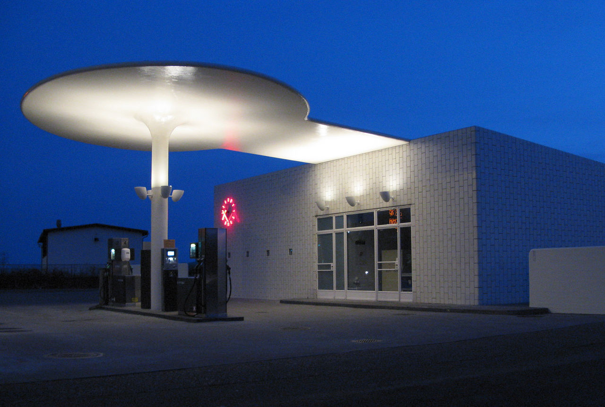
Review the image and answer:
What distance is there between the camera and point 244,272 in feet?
81.1

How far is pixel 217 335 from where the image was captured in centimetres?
1055

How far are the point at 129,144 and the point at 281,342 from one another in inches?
459

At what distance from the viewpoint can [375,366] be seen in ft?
23.4

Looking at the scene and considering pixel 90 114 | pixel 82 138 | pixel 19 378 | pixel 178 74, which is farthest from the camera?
pixel 82 138

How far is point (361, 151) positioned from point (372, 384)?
46.1ft

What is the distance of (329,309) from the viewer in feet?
55.2

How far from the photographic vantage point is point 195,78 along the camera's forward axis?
1269 cm

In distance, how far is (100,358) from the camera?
798 centimetres

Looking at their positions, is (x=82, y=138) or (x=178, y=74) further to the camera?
(x=82, y=138)

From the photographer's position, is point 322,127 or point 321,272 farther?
point 321,272

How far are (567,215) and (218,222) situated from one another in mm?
14312

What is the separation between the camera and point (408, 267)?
1789cm

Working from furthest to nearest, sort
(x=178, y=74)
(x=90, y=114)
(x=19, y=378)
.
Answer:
(x=90, y=114)
(x=178, y=74)
(x=19, y=378)

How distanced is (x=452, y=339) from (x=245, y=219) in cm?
1598

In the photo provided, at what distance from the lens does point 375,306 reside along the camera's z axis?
16719mm

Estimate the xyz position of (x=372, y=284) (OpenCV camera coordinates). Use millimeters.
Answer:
(2200, 2551, 19047)

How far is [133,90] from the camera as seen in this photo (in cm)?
1344

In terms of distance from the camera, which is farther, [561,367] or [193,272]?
[193,272]

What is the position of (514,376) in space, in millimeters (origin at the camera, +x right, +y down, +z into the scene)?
(2204, 1803, 6289)

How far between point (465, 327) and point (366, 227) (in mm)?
8277

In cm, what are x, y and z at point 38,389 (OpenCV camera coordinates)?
(-259, 182, 591)

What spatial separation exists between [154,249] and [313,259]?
6.79 meters
